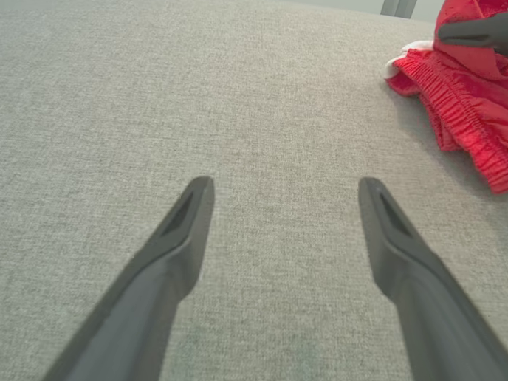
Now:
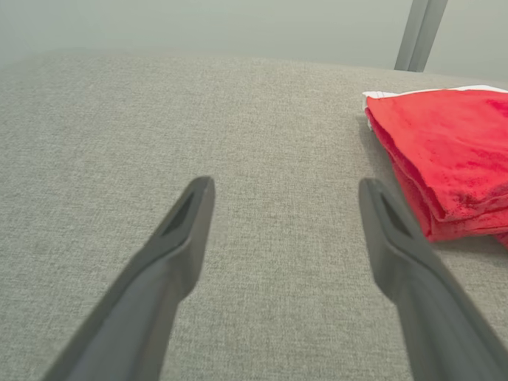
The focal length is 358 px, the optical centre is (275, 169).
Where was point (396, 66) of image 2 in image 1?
[383, 9]
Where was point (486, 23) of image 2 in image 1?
out of view
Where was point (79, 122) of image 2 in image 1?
[28, 49]
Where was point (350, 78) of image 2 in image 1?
[331, 12]
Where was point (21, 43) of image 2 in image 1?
out of view
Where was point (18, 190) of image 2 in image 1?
out of view
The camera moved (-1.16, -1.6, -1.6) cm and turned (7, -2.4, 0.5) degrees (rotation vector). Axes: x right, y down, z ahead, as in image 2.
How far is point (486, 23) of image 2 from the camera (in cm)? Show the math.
In image 1: out of view, so can't triangulate
Estimated depth ≈ 71.8 cm
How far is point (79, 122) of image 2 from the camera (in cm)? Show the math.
In image 1: (28, 49)
Lens distortion: too large to triangulate
Estimated depth ≈ 29.7 cm
